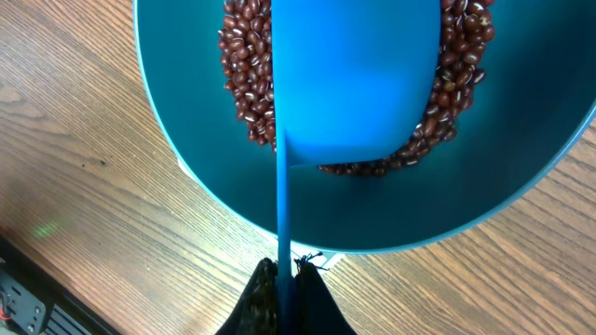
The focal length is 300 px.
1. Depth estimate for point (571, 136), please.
8.9 cm
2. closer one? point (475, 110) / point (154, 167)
point (475, 110)
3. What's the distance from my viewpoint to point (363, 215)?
14.1 cm
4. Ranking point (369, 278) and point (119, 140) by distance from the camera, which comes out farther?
point (119, 140)
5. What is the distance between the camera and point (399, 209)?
13.6 cm
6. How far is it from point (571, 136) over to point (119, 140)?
31.2 cm
